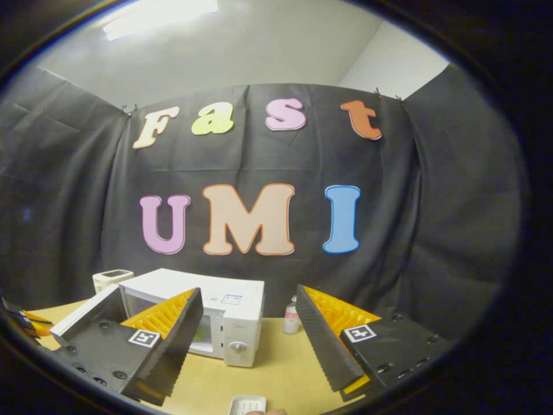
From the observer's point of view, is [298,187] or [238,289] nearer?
[238,289]

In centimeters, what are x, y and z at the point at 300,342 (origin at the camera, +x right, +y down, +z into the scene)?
(11.5, 53.8, 48.9)

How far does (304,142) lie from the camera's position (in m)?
0.75

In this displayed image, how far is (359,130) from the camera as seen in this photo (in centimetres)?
75.4

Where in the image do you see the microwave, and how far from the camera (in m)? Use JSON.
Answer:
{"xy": [239, 328], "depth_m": 0.308}

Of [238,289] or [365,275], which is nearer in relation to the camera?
[238,289]

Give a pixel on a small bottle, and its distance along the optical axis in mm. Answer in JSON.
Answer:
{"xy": [291, 317], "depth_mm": 549}

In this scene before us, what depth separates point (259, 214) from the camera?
0.70 m

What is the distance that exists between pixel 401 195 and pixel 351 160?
0.30 meters

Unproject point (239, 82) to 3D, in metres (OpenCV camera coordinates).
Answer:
(-0.326, -1.563, 1.571)

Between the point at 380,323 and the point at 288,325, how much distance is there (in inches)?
24.92

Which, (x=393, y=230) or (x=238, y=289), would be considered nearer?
(x=238, y=289)

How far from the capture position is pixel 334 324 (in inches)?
3.35

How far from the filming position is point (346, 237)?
27.73 inches

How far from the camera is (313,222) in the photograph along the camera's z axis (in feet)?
2.32

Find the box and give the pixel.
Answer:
(247, 405)

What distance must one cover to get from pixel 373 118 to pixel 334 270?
0.85 m

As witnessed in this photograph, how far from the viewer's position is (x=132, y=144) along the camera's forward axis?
0.73 metres

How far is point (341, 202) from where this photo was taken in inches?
28.33

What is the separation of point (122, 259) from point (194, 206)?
0.52 metres
